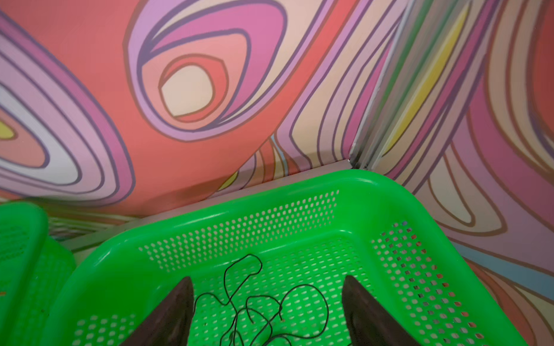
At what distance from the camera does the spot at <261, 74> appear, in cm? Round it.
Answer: 23 cm
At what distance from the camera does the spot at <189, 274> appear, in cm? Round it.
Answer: 28 cm
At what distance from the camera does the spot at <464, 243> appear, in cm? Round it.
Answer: 24 cm
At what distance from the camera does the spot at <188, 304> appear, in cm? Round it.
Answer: 8 cm
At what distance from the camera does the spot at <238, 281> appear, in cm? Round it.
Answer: 27 cm
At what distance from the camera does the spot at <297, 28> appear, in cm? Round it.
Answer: 21 cm
